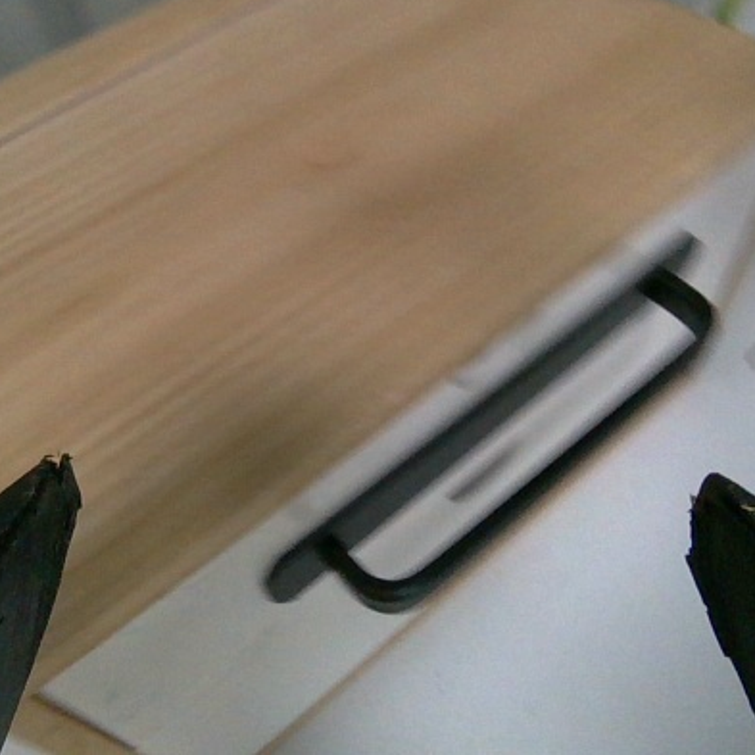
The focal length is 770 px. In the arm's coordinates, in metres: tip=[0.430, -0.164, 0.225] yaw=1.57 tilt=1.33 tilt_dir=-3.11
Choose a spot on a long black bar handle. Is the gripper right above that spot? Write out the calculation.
Long black bar handle: at (389, 596)
Spot straight below the gripper: (391, 707)
Offset right in the picture ≈ 0.001 m
Offset up in the picture ≈ 0.045 m
Picture right, in the arm's axes = (cos(yaw), sin(yaw)) = (cos(1.57), sin(1.57)) = (0.001, 1.000)
Picture up, in the arm's axes = (-sin(yaw), cos(yaw)) = (-1.000, 0.001)
Move = offset right * picture right + offset up * picture up = 0.001 * (0.001, 1.000) + 0.045 * (-1.000, 0.001) = (-0.045, 0.001) m
Goal = tip + move = (0.430, -0.164) + (-0.045, 0.001) = (0.385, -0.163) m
Length of the move = sqrt((-0.045)^2 + 0.001^2) = 0.045 m
Lined up (within 0.02 m)? 0.045 >= 0.02, so no
